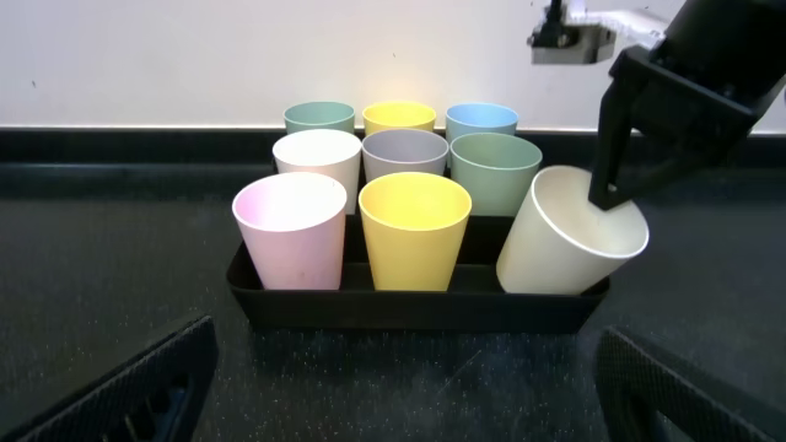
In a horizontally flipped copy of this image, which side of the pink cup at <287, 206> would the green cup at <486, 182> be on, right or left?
left
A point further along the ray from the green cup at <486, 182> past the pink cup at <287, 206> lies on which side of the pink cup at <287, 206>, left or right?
left
